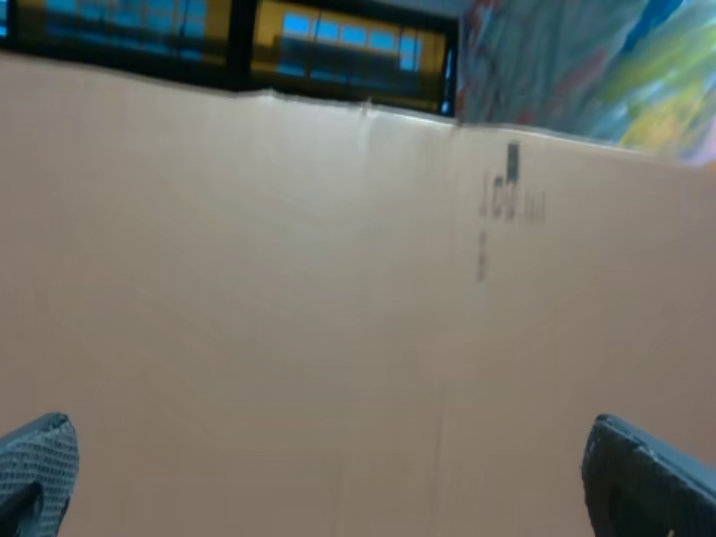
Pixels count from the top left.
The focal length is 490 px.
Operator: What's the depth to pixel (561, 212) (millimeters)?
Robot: 794 mm
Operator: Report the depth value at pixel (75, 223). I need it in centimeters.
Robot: 62.7 cm
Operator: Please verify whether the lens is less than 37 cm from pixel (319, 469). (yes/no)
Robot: No
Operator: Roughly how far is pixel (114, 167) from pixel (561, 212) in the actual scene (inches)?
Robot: 26.7 in
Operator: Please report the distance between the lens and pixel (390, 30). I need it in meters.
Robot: 2.816 m
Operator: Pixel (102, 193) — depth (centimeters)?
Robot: 63.9 cm
